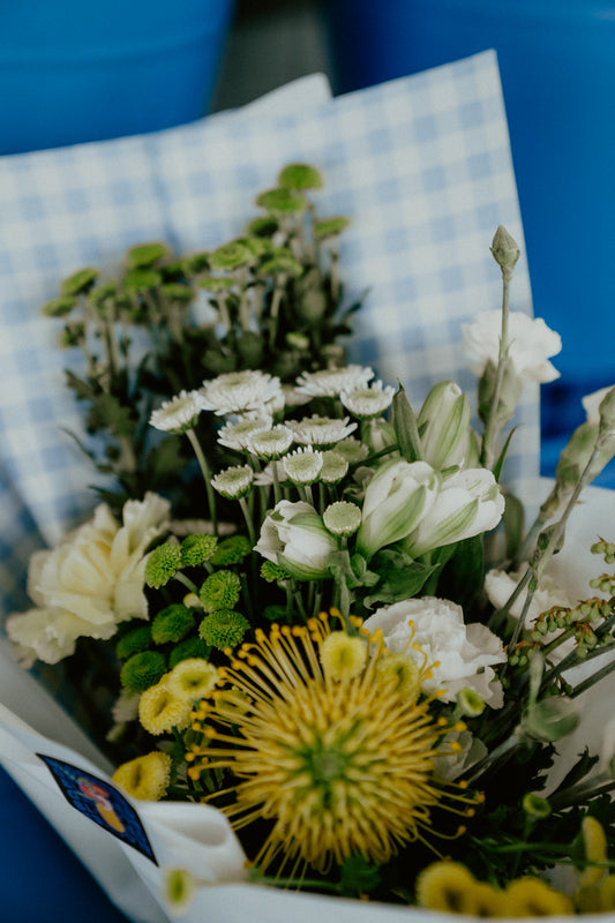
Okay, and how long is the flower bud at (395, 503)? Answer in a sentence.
The longest side of the flower bud at (395, 503) is approximately 0.039m.
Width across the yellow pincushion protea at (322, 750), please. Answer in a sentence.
The yellow pincushion protea at (322, 750) is roughly 0.089m across.
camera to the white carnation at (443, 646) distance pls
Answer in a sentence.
The white carnation at (443, 646) lies at roughly 0.337m from the camera.
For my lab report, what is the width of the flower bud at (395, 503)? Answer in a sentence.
To fit around the flower bud at (395, 503), the fingers should spread 0.022m.
